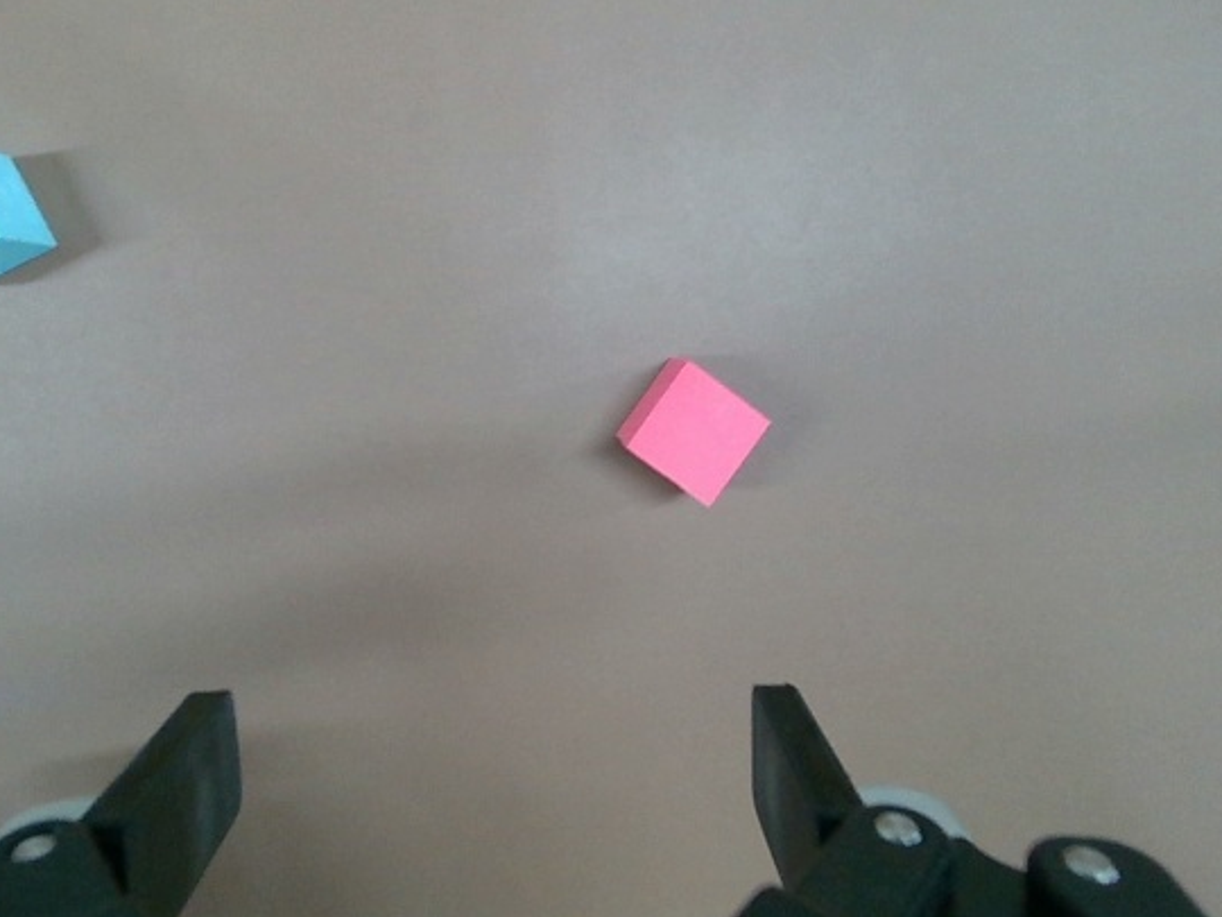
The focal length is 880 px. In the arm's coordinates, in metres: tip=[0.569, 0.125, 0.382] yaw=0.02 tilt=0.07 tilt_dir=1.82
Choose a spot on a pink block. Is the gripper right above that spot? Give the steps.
Pink block: pixel (693, 431)
Where the gripper would land: (542, 444)
Error right in the image ≈ 0.086 m
Error up in the image ≈ 0.013 m
Image right, in the arm's axes = (cos(yaw), sin(yaw)) = (cos(0.02), sin(0.02)) = (1.000, 0.020)
Image up, in the arm's axes = (-sin(yaw), cos(yaw)) = (-0.020, 1.000)
Move = error right · image right + error up · image up = 0.086 · (1.000, 0.020) + 0.013 · (-0.020, 1.000) = (0.086, 0.015) m
Goal = tip + move = (0.569, 0.125) + (0.086, 0.015) = (0.655, 0.140) m
Distance to move = √(0.086² + 0.015²) = 0.087 m
Lined up (within 0.02 m)? 0.087 ≥ 0.02, so no
